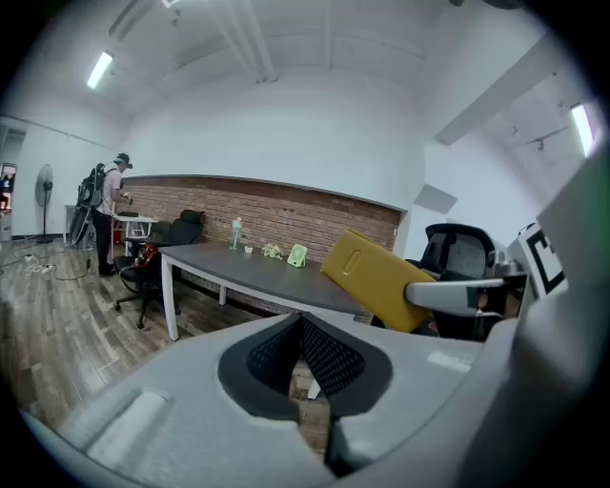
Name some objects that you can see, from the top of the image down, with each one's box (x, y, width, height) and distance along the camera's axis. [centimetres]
1. light blue bottle: [230, 217, 11, 33]; 118.7 cm
2. yellow box: [321, 230, 114, 103]; 17.4 cm
3. white desk: [159, 242, 203, 98]; 74.6 cm
4. pale green toy: [287, 244, 20, 23]; 112.6 cm
5. pale green toy: [261, 244, 22, 16]; 123.6 cm

